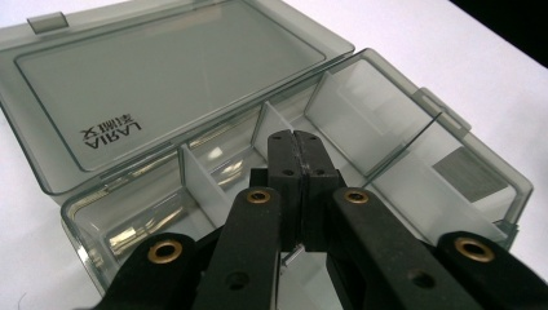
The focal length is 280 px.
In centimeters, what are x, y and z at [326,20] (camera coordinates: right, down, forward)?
(5.1, -13.3, 27.5)

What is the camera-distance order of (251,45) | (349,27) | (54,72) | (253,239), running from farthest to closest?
(349,27), (251,45), (54,72), (253,239)

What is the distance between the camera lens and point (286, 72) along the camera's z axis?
206 mm

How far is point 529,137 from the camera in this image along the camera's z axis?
256mm

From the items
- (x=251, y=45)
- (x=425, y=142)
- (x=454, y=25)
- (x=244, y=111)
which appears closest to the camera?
(x=244, y=111)

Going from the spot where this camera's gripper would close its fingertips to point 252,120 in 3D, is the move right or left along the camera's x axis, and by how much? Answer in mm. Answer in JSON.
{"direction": "left", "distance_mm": 22}

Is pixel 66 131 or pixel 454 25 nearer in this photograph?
pixel 66 131

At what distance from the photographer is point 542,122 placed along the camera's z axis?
10.77 inches

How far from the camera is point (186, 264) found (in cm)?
5.8

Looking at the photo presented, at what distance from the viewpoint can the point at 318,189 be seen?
0.267 ft

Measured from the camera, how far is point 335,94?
0.17 m

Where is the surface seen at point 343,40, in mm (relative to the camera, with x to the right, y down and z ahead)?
(50, -83, 202)

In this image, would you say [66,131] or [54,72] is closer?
[66,131]

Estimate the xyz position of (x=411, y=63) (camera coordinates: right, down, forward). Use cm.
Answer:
(13.4, -8.9, 27.2)

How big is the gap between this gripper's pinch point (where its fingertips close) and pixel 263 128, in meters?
0.05

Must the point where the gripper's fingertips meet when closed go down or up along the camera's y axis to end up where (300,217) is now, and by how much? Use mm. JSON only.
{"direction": "down", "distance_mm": 17}

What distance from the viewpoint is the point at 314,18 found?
270mm

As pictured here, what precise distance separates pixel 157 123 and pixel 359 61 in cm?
13.9

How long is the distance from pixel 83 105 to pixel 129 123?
3.2cm

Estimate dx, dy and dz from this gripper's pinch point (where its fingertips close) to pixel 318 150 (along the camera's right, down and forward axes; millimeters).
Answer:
(5, -4, -16)

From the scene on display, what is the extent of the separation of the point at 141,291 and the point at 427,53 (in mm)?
328

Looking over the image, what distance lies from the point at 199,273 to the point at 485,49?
0.40m

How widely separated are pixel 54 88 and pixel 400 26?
317 millimetres

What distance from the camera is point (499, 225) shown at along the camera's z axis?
14.9 centimetres

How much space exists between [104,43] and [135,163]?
117 millimetres

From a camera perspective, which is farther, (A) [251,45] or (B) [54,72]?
(A) [251,45]

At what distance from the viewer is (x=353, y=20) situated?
11.32 inches
